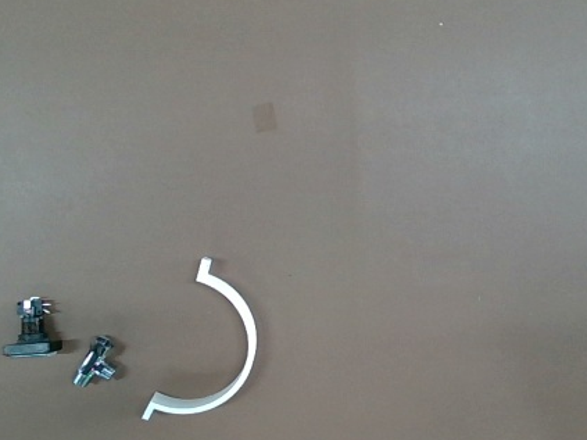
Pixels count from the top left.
the spot at 476,308 distance to camera (cm): 60.5
distance from camera to the spot at 206,300 (cm): 60.6
the spot at 405,192 camera depth (cm): 60.1
distance camera to the spot at 418,77 (cm): 59.7
the spot at 176,369 depth estimate (cm): 60.9
the spot at 93,146 depth value (cm): 60.1
the spot at 93,146 to the spot at 476,308 dist (cm): 46.5
